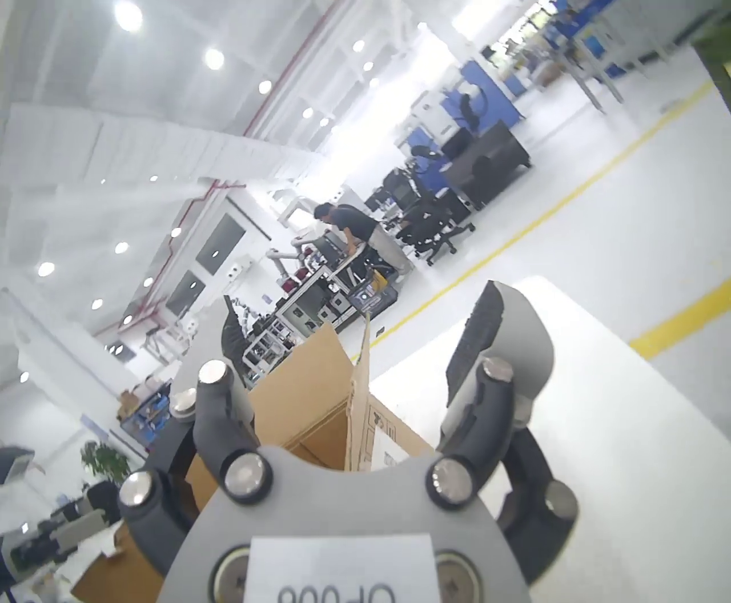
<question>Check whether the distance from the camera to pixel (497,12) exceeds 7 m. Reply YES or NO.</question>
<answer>NO</answer>
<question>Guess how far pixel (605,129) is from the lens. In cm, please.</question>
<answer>about 222.2 cm</answer>
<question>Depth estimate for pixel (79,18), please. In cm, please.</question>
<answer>about 211.0 cm</answer>
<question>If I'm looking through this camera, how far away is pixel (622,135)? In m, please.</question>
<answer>about 1.935 m</answer>
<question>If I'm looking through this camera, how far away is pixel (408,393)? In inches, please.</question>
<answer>about 23.1 in</answer>
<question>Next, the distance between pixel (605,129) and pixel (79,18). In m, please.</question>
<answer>about 4.869 m</answer>
